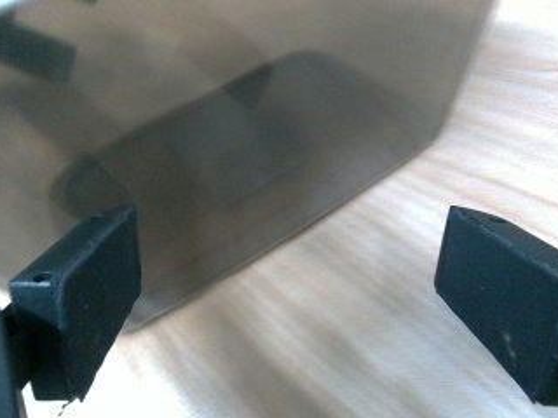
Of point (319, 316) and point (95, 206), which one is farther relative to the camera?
point (319, 316)

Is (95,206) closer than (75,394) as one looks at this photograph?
No

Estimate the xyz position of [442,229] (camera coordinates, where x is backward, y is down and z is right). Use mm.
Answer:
(-161, 8, 66)

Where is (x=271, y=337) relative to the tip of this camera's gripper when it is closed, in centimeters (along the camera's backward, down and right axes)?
(-2.7, 4.1, -0.3)

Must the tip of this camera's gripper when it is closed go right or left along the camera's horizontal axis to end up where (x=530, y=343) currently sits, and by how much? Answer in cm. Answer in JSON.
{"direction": "right", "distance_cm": 4.6}

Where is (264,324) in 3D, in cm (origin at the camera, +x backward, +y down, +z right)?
(-14.3, 4.4, -0.6)

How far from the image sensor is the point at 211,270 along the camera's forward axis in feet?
0.49

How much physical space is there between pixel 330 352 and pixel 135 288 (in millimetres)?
75

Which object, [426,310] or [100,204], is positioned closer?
[100,204]

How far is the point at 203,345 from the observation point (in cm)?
14.0

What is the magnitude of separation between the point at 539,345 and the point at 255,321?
3.68 inches

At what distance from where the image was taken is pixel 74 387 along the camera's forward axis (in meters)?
0.06

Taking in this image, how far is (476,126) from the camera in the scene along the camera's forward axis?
0.19 metres

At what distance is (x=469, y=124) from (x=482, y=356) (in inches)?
4.54

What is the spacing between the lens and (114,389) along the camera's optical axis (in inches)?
5.24

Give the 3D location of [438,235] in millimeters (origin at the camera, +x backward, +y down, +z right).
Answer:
(-159, 11, 64)

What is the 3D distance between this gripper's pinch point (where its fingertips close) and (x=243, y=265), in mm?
51

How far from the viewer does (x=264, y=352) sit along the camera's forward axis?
13.6cm

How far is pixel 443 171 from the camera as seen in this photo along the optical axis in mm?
179

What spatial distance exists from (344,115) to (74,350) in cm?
10.3

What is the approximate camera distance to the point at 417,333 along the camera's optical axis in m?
0.14

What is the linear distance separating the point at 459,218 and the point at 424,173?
0.09m

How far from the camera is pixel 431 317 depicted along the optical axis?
0.14m

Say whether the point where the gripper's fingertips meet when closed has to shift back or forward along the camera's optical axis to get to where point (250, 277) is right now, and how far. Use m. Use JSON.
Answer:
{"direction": "forward", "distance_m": 0.043}

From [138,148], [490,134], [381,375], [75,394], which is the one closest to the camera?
[75,394]

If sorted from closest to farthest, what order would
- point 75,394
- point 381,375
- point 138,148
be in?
point 75,394
point 138,148
point 381,375
